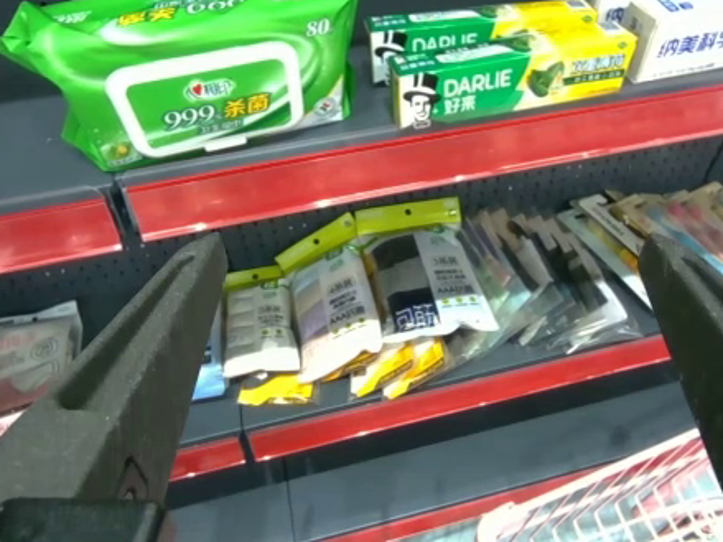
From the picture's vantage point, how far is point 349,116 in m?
0.415

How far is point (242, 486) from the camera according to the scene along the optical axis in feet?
3.232

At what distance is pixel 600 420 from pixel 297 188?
849 millimetres

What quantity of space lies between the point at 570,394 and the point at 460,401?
0.416 metres

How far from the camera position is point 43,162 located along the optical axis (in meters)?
0.406

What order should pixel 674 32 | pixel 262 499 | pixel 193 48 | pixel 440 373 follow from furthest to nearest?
pixel 262 499 → pixel 440 373 → pixel 674 32 → pixel 193 48

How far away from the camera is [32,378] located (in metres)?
0.709

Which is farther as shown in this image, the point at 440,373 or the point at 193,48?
the point at 440,373

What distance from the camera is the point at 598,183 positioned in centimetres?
86.3

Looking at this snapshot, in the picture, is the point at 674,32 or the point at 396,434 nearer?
the point at 674,32

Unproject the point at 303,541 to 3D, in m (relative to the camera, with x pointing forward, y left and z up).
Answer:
(0.917, 0.097, -0.458)

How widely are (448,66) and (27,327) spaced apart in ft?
2.242

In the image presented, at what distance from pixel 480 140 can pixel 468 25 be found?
0.093 m

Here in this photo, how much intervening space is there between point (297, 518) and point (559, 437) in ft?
1.624

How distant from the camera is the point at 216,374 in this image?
69.7cm

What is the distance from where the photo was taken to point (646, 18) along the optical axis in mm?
398

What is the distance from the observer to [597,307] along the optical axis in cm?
70.6

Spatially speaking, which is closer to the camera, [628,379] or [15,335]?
[15,335]

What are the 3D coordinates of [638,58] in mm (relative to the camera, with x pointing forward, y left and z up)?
(411, -216, 166)

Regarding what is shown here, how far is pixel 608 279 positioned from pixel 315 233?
1.390 feet

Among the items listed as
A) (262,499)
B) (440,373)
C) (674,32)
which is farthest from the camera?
(262,499)

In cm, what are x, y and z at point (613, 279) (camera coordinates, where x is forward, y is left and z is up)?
(75.6, -36.1, -1.2)

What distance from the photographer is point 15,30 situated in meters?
0.324
